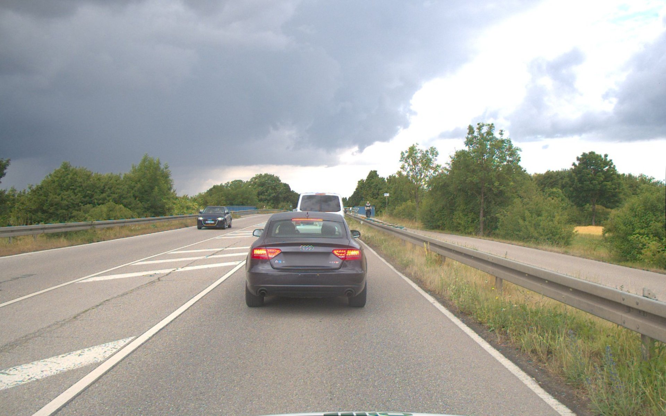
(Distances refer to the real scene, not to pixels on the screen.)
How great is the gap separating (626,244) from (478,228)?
1517 centimetres

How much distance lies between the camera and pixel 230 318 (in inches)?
299

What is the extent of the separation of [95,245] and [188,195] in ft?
125

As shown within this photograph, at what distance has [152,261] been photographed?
15.0m

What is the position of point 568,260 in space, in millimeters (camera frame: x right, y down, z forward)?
(6739, 1567, 16400)

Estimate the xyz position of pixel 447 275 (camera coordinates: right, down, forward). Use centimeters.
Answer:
(207, 128, 1059)

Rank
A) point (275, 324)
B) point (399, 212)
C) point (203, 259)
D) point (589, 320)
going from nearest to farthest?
point (589, 320)
point (275, 324)
point (203, 259)
point (399, 212)

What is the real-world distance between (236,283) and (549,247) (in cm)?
1389

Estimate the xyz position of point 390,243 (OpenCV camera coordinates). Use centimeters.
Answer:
(176, 126, 1892)

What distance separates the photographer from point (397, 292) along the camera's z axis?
32.8 ft

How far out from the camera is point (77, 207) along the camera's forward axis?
39809 millimetres

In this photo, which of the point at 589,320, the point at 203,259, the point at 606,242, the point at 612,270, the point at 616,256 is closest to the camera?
the point at 589,320

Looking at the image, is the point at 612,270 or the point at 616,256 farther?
the point at 616,256

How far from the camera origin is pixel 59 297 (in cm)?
913

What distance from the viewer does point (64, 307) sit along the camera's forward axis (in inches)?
326

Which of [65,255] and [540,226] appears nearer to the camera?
[65,255]

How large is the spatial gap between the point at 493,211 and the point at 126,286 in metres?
24.1

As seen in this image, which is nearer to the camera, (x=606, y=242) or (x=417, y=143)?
(x=606, y=242)

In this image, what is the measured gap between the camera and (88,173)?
137 feet

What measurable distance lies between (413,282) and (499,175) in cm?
2206

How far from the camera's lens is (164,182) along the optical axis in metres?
45.0

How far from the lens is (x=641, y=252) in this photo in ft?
53.8

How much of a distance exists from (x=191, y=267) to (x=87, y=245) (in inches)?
362
